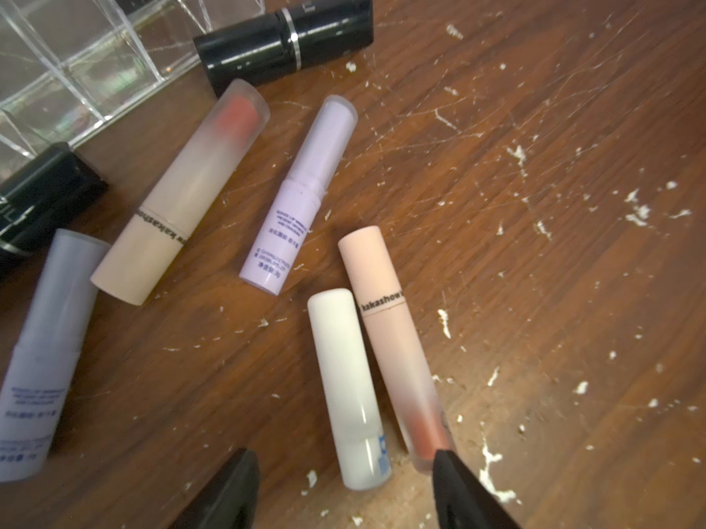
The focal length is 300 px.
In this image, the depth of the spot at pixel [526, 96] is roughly 168 mm.
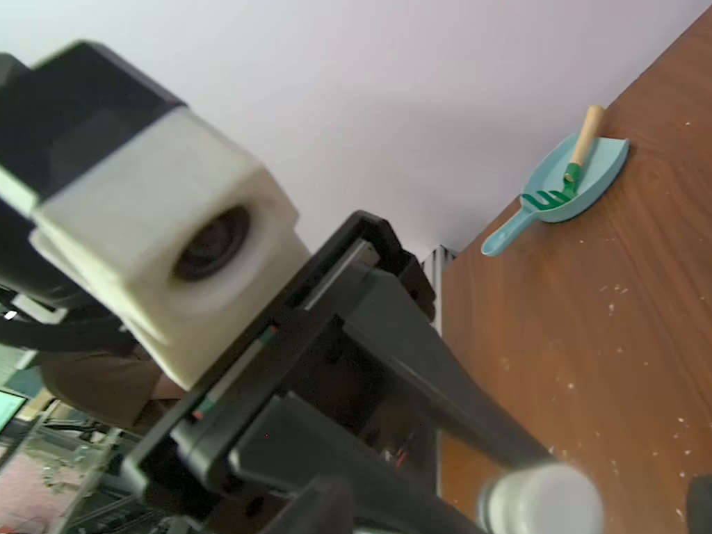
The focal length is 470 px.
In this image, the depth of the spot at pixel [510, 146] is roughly 644 mm.
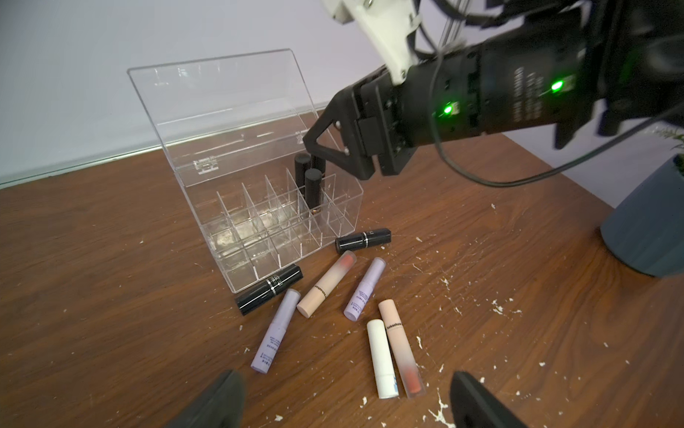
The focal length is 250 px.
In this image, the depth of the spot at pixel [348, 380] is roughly 238 mm.
